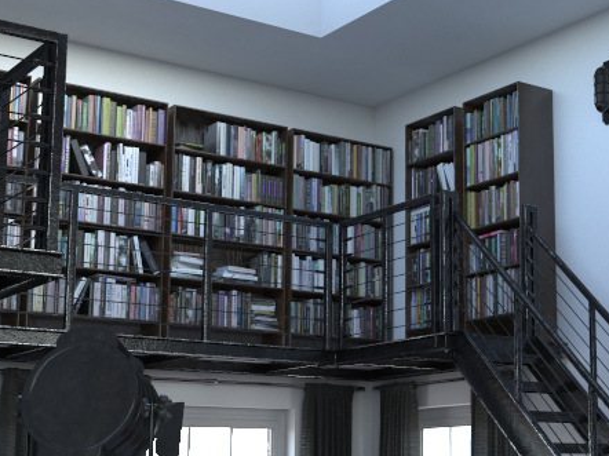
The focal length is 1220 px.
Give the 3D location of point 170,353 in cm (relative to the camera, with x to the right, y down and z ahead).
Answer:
(-77, 73, 716)

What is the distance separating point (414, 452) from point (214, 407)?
140cm

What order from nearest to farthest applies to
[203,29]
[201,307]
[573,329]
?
[573,329] → [201,307] → [203,29]

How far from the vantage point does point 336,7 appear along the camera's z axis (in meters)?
7.86

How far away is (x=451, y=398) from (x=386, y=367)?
54 centimetres

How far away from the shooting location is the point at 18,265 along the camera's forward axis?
4.50 m

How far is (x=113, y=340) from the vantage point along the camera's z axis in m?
3.25

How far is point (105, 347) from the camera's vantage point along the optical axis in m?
3.24

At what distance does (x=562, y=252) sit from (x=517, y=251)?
0.93 ft

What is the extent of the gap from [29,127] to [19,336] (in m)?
1.59

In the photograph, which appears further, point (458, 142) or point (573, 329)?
point (458, 142)

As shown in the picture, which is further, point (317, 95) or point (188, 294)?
point (317, 95)

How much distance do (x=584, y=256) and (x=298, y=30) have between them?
233cm

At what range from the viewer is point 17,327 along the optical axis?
6.73 meters

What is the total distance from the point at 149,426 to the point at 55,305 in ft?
14.5

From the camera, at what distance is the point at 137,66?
27.7ft

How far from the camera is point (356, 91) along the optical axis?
356 inches

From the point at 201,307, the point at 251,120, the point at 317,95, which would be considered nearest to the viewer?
the point at 201,307

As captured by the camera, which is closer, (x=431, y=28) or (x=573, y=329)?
(x=573, y=329)

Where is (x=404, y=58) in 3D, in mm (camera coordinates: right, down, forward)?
(681, -1149, 8315)

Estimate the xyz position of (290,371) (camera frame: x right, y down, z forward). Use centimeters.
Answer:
(-10, 100, 860)

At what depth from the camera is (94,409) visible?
317cm

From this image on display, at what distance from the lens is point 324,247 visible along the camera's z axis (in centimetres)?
790
